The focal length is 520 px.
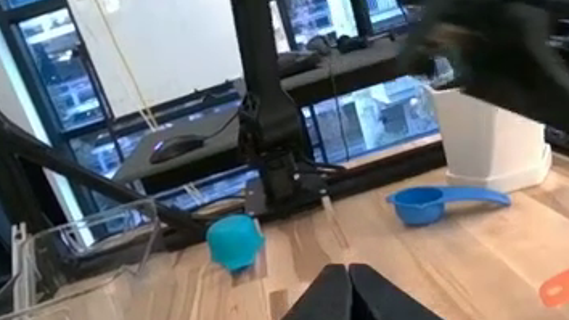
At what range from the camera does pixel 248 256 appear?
25.61 inches

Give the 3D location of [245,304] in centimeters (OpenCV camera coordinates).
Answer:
(-4.1, 15.3, 54.4)

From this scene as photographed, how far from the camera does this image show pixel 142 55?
3.53 metres

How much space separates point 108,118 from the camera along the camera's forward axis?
143.03 inches

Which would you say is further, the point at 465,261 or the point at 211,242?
the point at 211,242

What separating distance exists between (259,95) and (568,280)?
0.45 metres

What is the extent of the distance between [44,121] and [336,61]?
3.03 m

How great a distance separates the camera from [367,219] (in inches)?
26.33

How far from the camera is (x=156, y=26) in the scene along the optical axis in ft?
11.46

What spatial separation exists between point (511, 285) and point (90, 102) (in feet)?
11.86

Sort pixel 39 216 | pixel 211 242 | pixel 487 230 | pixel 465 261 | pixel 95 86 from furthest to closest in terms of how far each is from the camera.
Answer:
pixel 95 86 → pixel 39 216 → pixel 211 242 → pixel 487 230 → pixel 465 261

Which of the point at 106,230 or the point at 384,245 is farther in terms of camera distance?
the point at 106,230

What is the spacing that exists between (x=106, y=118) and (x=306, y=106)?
2818 mm

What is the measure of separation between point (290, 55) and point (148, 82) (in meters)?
2.52

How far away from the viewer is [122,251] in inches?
30.78

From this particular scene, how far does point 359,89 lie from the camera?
1159 mm

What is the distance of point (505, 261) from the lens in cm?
46.9

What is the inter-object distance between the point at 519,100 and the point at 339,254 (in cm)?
33.3

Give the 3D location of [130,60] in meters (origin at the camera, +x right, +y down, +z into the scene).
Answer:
(-1.010, -0.651, 3.531)

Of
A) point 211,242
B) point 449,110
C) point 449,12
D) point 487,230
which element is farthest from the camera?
point 211,242

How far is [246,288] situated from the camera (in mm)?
581

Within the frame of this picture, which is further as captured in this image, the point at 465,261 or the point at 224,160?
the point at 224,160

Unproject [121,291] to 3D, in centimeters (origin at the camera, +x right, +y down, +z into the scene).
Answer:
(-14.0, 11.3, 44.5)
